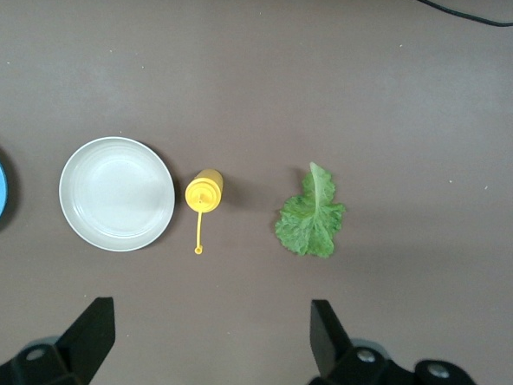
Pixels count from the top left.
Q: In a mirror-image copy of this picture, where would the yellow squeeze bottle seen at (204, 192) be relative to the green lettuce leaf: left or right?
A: right
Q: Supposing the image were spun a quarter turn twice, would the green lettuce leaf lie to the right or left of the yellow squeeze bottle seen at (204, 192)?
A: left
